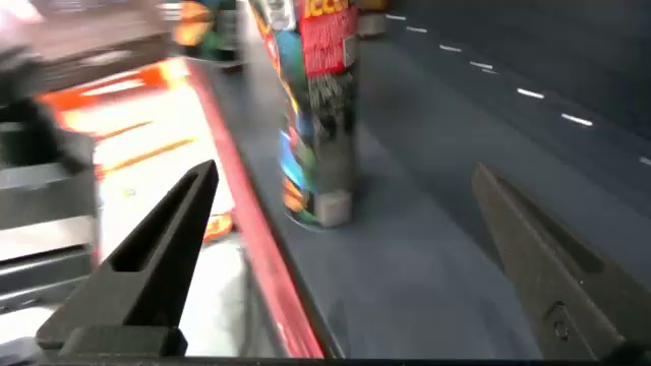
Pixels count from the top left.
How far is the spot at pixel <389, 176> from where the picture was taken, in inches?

14

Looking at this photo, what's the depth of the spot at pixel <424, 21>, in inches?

19

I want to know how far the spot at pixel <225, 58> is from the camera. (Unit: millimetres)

471

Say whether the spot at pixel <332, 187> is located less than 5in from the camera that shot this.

No

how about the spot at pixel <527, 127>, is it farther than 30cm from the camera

Yes

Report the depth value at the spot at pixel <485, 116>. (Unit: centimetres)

42

